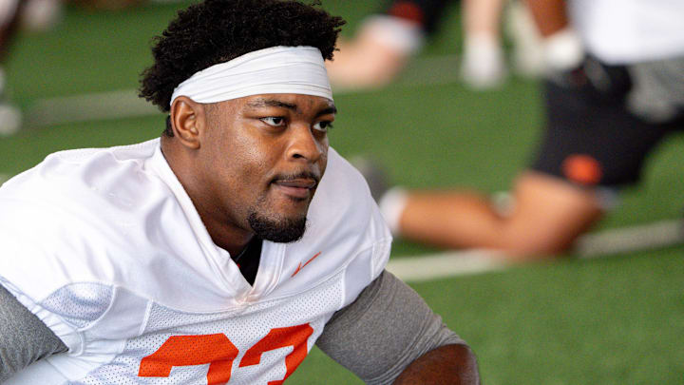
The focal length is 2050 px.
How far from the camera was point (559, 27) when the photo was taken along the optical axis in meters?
6.55

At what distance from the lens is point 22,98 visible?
10.6 metres

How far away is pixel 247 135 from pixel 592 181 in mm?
3444

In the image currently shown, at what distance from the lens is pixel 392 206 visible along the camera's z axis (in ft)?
23.1

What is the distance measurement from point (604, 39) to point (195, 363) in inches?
135

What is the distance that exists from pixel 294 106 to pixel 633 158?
328cm

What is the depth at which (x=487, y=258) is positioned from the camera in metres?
6.78

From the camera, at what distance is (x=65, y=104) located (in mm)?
10422

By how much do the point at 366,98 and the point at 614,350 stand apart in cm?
521

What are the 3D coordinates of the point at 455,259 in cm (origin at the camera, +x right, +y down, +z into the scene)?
(38, 22, 679)

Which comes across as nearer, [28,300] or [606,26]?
[28,300]

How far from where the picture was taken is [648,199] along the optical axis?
7609 mm

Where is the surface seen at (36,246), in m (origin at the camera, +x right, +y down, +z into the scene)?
(-0.42, 0.08, 2.85)

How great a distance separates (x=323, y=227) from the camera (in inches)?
138

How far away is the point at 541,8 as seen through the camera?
21.6 ft

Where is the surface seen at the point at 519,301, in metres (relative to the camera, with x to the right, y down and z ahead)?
(0.52, 0.32, 6.05)

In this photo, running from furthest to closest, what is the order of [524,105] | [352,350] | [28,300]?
[524,105], [352,350], [28,300]

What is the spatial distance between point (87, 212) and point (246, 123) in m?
0.36

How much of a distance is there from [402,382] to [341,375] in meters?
1.69

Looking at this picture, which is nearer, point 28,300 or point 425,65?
point 28,300

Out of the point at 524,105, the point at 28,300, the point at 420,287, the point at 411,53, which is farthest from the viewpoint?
the point at 411,53

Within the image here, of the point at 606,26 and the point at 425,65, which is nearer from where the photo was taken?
the point at 606,26

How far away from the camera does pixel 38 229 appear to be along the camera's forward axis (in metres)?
2.88
